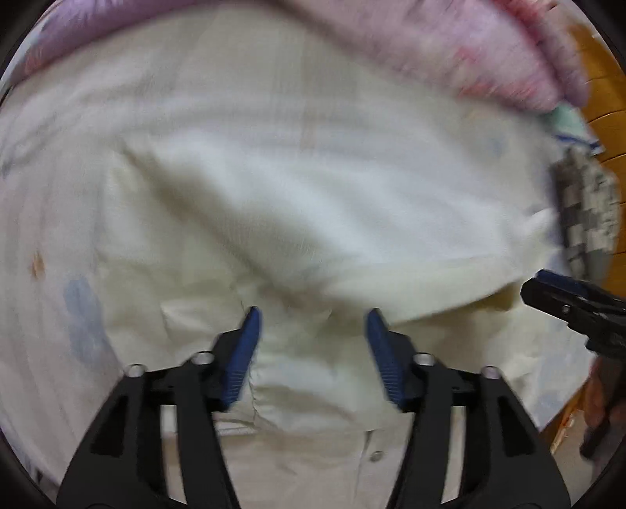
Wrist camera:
Give the depth of pixel [396, 199] relative to the camera. (Unit: mm) A rough figure will do. 206 mm
Distance of the large cream-white garment at [297, 219] from the lens (mm)? A rough figure will do. 181 mm
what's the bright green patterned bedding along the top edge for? the patterned bedding at the top isn't green, it's pink and purple.
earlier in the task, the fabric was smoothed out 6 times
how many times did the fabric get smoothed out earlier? 6 times
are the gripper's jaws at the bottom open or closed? open, with a gap between them
How far from the large cream-white garment at [297, 219] is the small button at [376, 454] (mm)? A rough figure will do. 234 mm
Less than 96 mm between the lens and the small button at [376, 454]? no
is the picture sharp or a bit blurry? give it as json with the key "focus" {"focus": "a bit blurry"}
